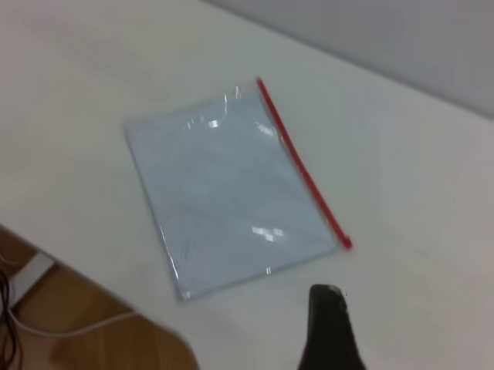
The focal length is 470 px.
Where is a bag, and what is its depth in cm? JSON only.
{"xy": [231, 185], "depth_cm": 66.0}
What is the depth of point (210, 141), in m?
0.70
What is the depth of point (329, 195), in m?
0.66
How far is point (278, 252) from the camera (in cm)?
60.3
